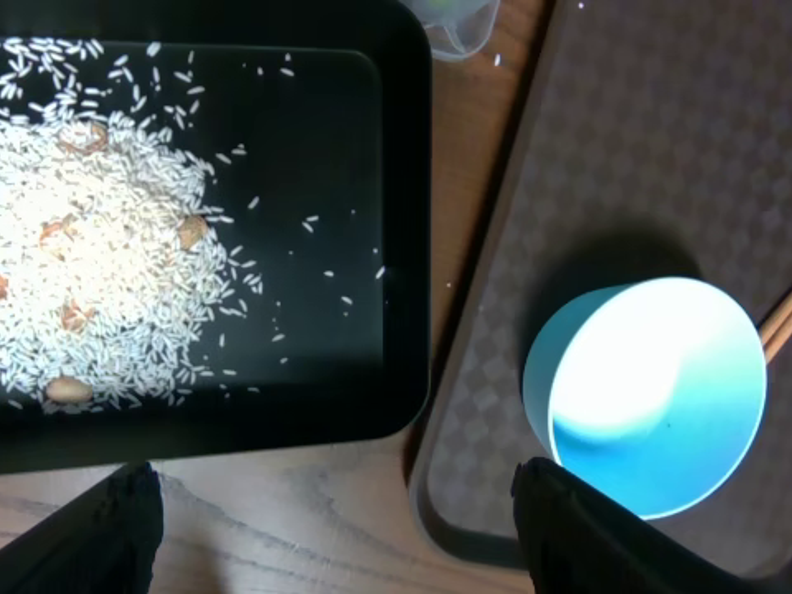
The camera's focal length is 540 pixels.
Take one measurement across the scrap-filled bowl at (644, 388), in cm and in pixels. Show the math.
Actual size ~ 11.6 cm
Edge pixels: (551, 317), (747, 448)
Size in the image = sqrt((747 - 551)**2 + (448 - 317)**2) = 236 px
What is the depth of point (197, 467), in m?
0.268
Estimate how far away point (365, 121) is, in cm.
25.6
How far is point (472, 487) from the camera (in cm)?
29.5
